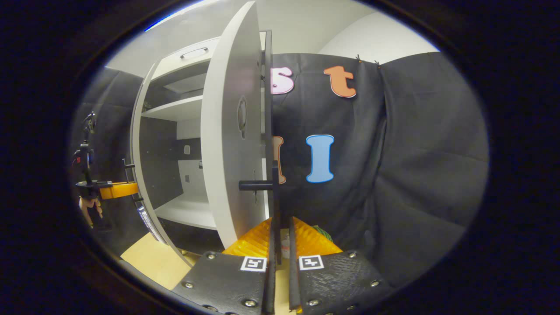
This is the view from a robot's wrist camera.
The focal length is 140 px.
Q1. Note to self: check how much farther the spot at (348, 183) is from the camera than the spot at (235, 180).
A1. About 64.4 cm

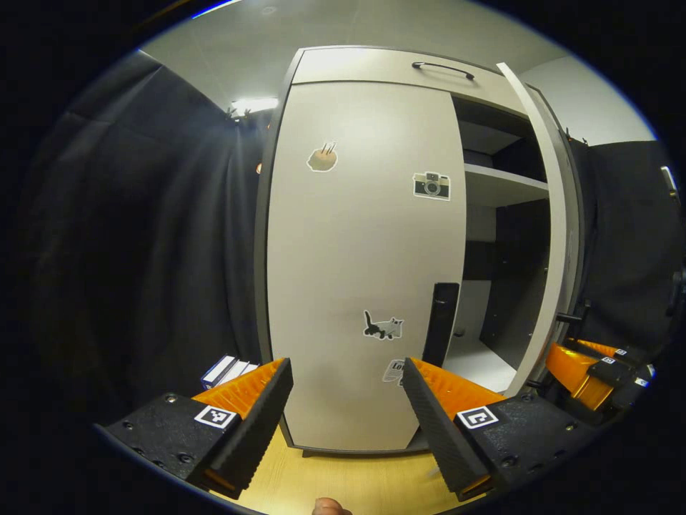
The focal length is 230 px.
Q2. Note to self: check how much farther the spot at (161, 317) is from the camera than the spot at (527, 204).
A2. About 15.3 cm

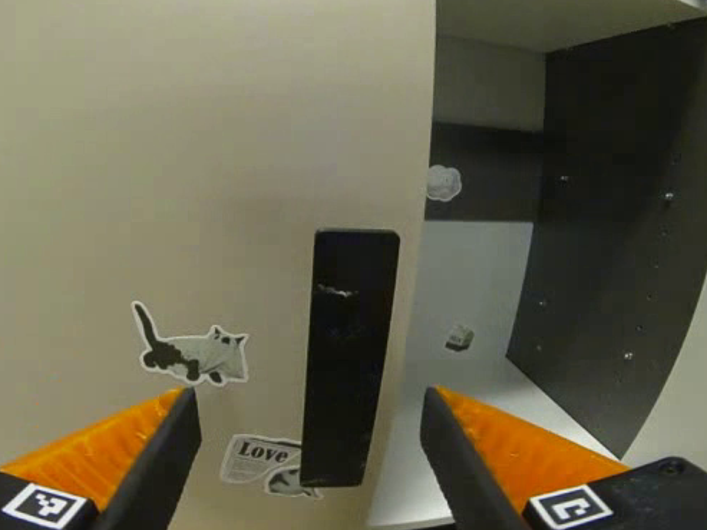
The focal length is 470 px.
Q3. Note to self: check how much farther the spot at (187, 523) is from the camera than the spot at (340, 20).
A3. About 8.5 cm

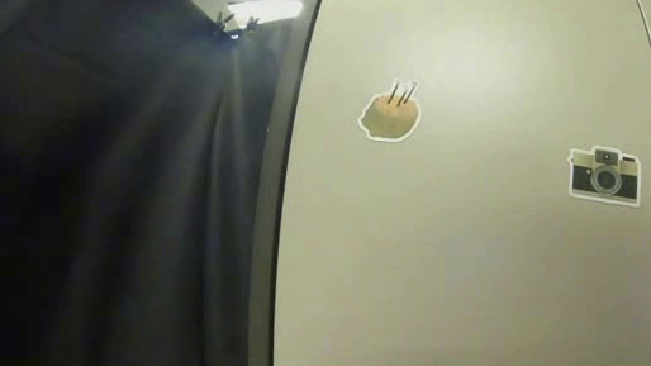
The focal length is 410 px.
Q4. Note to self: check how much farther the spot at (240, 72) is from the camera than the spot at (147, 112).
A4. About 22.5 cm

